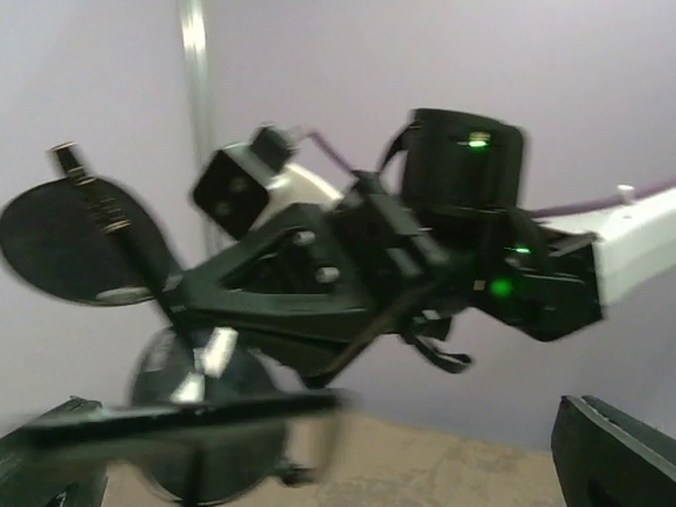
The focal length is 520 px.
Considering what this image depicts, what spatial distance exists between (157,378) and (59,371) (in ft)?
2.285

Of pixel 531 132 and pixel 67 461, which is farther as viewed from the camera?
pixel 531 132

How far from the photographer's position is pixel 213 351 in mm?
177

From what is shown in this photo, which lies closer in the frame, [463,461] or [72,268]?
[72,268]

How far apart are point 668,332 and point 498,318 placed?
555 mm

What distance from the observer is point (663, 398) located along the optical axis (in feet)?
2.484

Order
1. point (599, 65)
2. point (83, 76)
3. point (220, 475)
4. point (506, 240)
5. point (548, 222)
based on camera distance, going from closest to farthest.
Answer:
1. point (220, 475)
2. point (506, 240)
3. point (548, 222)
4. point (599, 65)
5. point (83, 76)

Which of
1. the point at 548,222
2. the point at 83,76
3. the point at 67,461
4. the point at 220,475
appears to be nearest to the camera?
the point at 67,461

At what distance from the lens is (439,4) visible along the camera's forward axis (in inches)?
29.44

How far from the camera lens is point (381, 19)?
2.585ft

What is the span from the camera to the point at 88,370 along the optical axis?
79.5cm

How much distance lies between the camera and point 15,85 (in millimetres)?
646

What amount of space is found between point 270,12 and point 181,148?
11.16 inches

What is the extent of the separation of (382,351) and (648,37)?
60.9cm

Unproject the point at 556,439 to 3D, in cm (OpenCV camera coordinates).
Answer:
(4.0, 3.4, 9.7)

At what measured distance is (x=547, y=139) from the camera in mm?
735

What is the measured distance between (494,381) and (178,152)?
2.203ft

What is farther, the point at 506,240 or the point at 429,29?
the point at 429,29

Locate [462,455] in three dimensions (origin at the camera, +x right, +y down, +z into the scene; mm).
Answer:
(183, 299, 776)

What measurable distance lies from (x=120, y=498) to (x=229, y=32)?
75.9 cm

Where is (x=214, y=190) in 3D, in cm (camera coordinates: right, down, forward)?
(-6.6, -3.3, 27.5)

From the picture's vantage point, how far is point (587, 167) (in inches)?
28.49

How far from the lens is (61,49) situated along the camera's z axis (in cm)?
70.0
